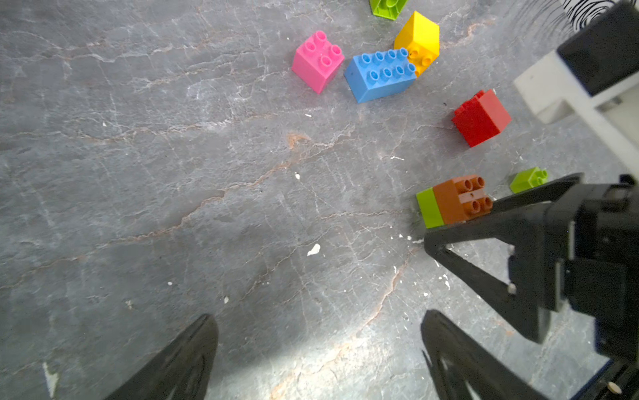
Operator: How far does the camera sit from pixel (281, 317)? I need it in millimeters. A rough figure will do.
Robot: 147 millimetres
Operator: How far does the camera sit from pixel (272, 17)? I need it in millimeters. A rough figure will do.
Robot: 202 millimetres
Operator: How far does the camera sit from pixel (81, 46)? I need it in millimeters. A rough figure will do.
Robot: 144 millimetres
